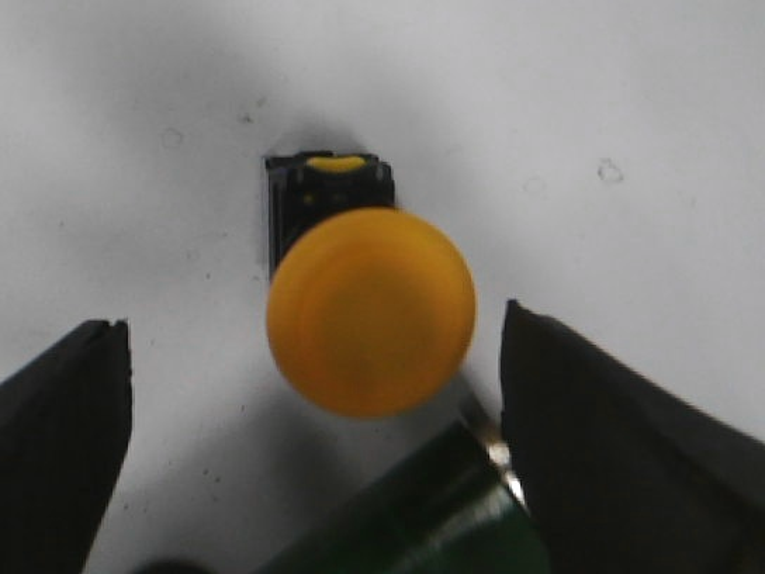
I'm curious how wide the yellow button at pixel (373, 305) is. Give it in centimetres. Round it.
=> ~4 cm
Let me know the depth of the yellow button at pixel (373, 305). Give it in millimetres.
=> ~122 mm
